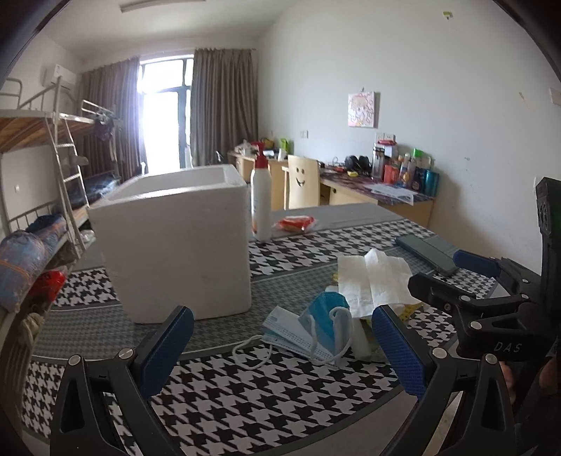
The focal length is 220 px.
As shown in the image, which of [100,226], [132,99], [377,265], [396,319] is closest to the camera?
[396,319]

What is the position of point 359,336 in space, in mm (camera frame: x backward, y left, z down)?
(-210, -84, 101)

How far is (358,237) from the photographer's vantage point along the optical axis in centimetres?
47.5

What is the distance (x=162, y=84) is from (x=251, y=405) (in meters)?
4.267

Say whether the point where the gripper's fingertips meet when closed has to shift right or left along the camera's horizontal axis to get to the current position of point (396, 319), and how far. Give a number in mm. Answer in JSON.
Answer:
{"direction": "right", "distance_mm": 55}

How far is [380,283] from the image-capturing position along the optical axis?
0.759 ft

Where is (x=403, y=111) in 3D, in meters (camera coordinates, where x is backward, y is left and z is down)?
(-1.062, -0.801, -0.884)

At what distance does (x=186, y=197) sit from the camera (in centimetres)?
17.8

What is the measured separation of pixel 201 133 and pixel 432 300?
12.661 feet

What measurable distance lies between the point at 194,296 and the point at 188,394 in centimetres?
11.2

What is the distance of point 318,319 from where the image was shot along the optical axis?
0.566ft

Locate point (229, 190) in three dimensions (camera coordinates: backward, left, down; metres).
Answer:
(-0.189, 0.048, -0.049)

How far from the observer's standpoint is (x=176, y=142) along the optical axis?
313.6cm

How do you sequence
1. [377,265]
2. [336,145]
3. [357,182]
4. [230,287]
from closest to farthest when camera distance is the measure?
[230,287] < [377,265] < [357,182] < [336,145]

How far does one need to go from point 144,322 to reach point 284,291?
20.3 cm

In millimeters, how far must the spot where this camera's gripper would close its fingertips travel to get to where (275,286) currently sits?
191

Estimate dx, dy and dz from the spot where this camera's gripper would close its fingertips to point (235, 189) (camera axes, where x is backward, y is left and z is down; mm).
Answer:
(-60, 42, -85)

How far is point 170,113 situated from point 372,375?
411.1 centimetres

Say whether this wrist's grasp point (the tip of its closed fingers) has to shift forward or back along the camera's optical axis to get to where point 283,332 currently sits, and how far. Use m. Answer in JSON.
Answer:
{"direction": "forward", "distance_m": 0.092}

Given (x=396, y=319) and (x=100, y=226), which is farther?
(x=100, y=226)

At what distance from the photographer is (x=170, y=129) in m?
2.987

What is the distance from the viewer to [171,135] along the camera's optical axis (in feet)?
9.970

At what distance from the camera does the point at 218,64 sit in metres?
2.638

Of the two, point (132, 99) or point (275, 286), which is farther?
point (132, 99)

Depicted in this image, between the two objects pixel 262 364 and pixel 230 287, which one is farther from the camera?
pixel 230 287

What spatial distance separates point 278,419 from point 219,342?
0.365 ft

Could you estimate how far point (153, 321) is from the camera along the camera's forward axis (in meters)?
0.228
